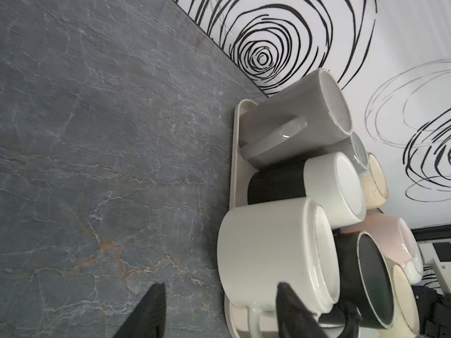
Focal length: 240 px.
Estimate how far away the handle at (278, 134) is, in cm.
27.3
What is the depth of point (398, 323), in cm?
25.1
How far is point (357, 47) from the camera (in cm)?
37.2
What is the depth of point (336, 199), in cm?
22.5
